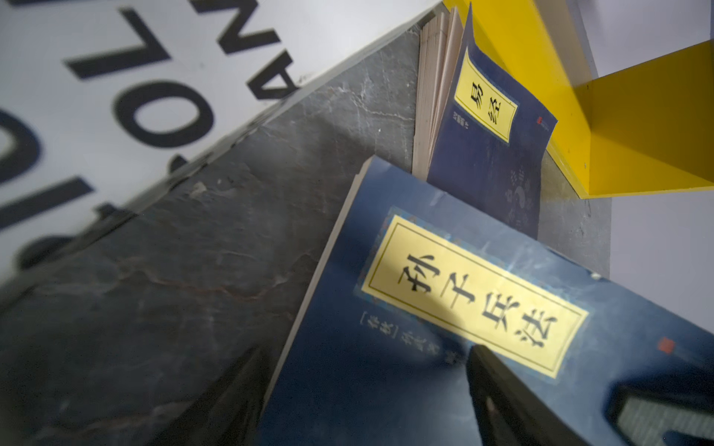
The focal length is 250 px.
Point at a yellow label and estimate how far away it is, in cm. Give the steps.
Position in the image: (425, 309)
Endpoints: (457, 333), (491, 264)
Size in the image = sqrt((491 - 457)^2 + (333 - 264)^2) = 77 px
Physical size: about 3.0 cm
Distance = focal length * physical size / size in the image = 250 * 3.0 / 77 = 9.7 cm
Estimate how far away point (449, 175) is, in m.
0.160
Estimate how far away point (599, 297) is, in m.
0.112
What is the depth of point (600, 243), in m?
0.513
